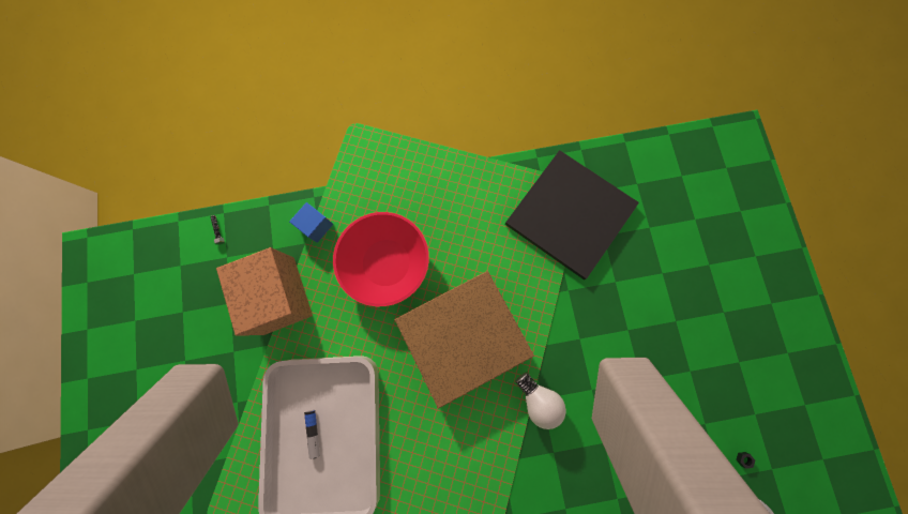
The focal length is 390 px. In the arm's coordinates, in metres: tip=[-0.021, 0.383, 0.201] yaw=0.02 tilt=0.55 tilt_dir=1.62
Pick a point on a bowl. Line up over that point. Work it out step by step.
Bowl: at (380, 259)
Where the gripper would land: (449, 345)
Error right in the image ~ -0.075 m
Error up in the image ~ 0.092 m
Image right, in the arm's axes = (cos(yaw), sin(yaw)) = (cos(0.02), sin(0.02)) = (1.000, 0.020)
Image up, in the arm's axes = (-sin(yaw), cos(yaw)) = (-0.020, 1.000)
Move = error right * image right + error up * image up = -0.075 * (1.000, 0.020) + 0.092 * (-0.020, 1.000) = (-0.077, 0.090) m
Goal = tip + move = (-0.021, 0.383) + (-0.077, 0.090) = (-0.098, 0.473) m
Distance to move = sqrt((-0.077)**2 + 0.090**2) = 0.118 m
Lined up already (within 0.02 m)? 0.118 >= 0.02, so no
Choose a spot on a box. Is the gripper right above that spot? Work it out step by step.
Box: at (464, 338)
Where the gripper would land: (449, 345)
Error right in the image ~ 0.014 m
Error up in the image ~ 0.006 m
Image right, in the arm's axes = (cos(yaw), sin(yaw)) = (cos(0.02), sin(0.02)) = (1.000, 0.020)
Image up, in the arm's axes = (-sin(yaw), cos(yaw)) = (-0.020, 1.000)
Move = error right * image right + error up * image up = 0.014 * (1.000, 0.020) + 0.006 * (-0.020, 1.000) = (0.014, 0.006) m
Goal = tip + move = (-0.021, 0.383) + (0.014, 0.006) = (-0.007, 0.389) m
Distance to move = sqrt(0.014**2 + 0.006**2) = 0.015 m
Lined up (within 0.02 m)? 0.015 < 0.02, so yes
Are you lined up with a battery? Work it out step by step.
Battery: at (312, 434)
Where the gripper would land: (449, 345)
Error right in the image ~ -0.139 m
Error up in the image ~ -0.085 m
Image right, in the arm's axes = (cos(yaw), sin(yaw)) = (cos(0.02), sin(0.02)) = (1.000, 0.020)
Image up, in the arm's axes = (-sin(yaw), cos(yaw)) = (-0.020, 1.000)
Move = error right * image right + error up * image up = -0.139 * (1.000, 0.020) + (-0.085) * (-0.020, 1.000) = (-0.137, -0.088) m
Goal = tip + move = (-0.021, 0.383) + (-0.137, -0.088) = (-0.158, 0.295) m
Distance to move = sqrt((-0.137)**2 + (-0.088)**2) = 0.163 m
Lined up (within 0.02 m)? 0.163 >= 0.02, so no
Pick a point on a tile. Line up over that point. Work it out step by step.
Tile: at (572, 214)
Where the gripper would land: (449, 345)
Error right in the image ~ 0.136 m
Error up in the image ~ 0.137 m
Image right, in the arm's axes = (cos(yaw), sin(yaw)) = (cos(0.02), sin(0.02)) = (1.000, 0.020)
Image up, in the arm's axes = (-sin(yaw), cos(yaw)) = (-0.020, 1.000)
Move = error right * image right + error up * image up = 0.136 * (1.000, 0.020) + 0.137 * (-0.020, 1.000) = (0.133, 0.140) m
Goal = tip + move = (-0.021, 0.383) + (0.133, 0.140) = (0.112, 0.523) m
Distance to move = sqrt(0.133**2 + 0.140**2) = 0.193 m
Lined up already (within 0.02 m)? 0.193 >= 0.02, so no
